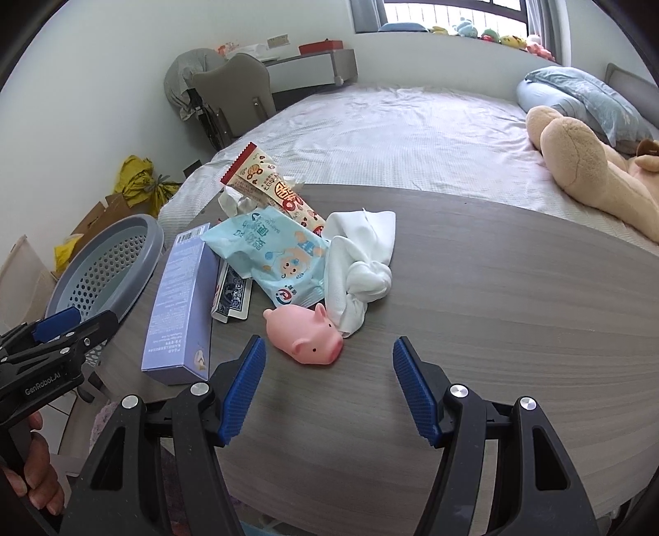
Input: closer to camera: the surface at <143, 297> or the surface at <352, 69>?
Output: surface at <143, 297>
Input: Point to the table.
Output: <473, 288>
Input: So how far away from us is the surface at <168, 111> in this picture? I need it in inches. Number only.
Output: 43.2
